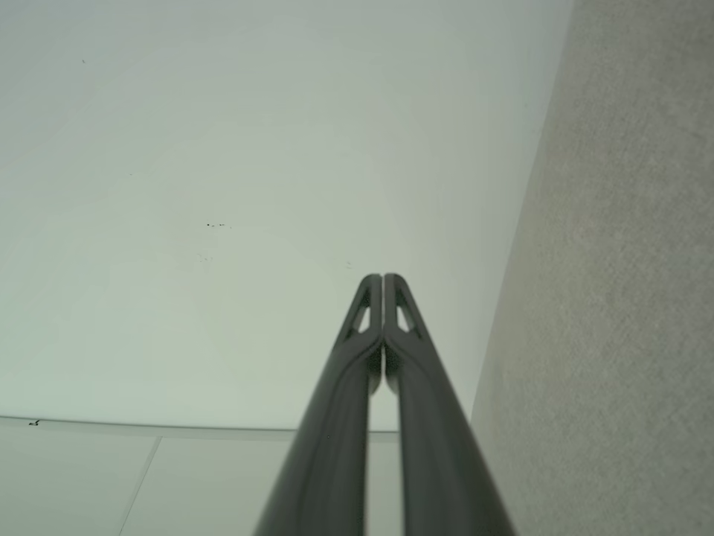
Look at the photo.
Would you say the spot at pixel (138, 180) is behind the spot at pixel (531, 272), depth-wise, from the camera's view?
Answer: Yes
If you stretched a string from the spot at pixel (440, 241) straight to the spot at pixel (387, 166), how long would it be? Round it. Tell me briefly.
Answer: The distance is about 17 centimetres.
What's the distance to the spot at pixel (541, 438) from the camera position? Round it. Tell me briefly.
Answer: About 28 centimetres from the camera.
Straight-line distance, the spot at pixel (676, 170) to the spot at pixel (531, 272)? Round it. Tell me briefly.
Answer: It comes to 16 centimetres.
